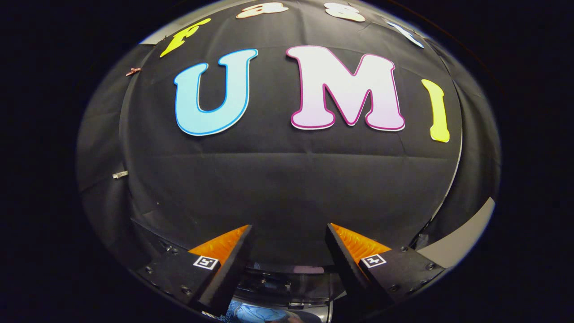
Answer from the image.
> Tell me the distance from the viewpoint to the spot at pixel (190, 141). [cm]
39.5 cm
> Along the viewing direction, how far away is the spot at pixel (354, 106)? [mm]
346 mm
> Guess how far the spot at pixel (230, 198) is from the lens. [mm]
446 mm
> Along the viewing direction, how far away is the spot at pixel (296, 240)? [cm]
48.0 cm
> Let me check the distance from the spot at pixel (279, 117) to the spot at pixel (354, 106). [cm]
21.1 cm
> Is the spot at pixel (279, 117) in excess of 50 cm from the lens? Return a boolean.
False
